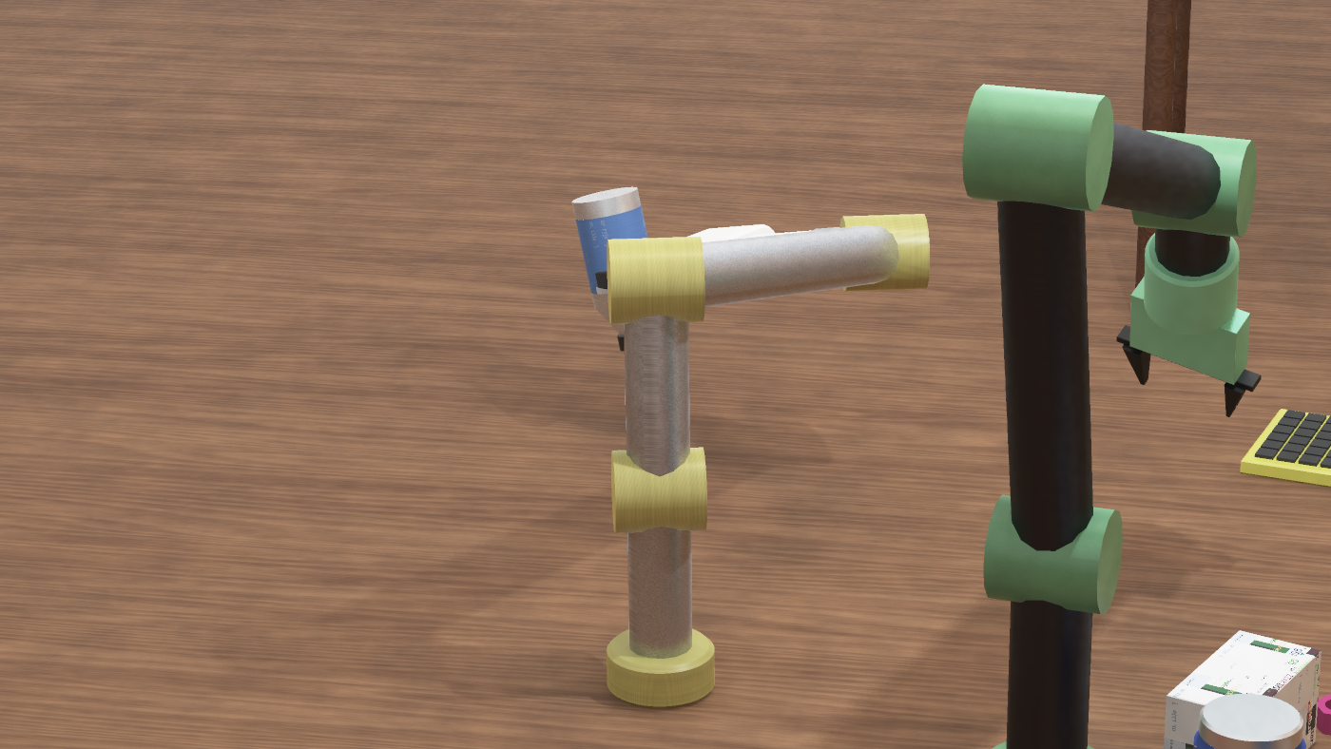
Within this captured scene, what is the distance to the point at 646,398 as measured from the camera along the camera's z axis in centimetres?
240.6

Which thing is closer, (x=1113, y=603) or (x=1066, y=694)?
(x=1066, y=694)

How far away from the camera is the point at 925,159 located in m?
3.724

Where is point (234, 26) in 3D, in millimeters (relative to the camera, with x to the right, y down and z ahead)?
(-552, -446, 4279)

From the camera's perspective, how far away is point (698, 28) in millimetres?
4248

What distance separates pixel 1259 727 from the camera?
7.047ft

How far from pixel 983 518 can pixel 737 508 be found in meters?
0.207

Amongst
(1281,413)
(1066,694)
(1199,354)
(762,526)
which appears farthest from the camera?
(1281,413)

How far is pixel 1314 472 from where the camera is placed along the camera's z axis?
284.8cm

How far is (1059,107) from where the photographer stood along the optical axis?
6.715 ft

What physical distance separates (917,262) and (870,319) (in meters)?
0.546

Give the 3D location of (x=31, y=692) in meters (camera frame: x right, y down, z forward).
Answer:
(-0.476, 0.239, 2.510)

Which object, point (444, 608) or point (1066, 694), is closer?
point (1066, 694)

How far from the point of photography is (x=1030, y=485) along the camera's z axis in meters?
2.194

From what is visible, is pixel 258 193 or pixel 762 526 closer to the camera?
pixel 762 526

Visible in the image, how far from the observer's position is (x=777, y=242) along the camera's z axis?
2536 mm

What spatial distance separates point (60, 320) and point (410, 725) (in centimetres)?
95.8

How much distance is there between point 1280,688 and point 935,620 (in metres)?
0.356

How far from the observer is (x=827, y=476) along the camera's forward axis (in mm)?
2882

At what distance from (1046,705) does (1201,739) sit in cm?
13.2

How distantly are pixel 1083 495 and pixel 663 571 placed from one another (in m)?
0.375

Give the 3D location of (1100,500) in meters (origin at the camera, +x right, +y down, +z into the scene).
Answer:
(0.368, 0.107, 2.828)

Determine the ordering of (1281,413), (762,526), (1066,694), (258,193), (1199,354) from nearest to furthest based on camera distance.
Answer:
(1066,694) < (1199,354) < (762,526) < (1281,413) < (258,193)
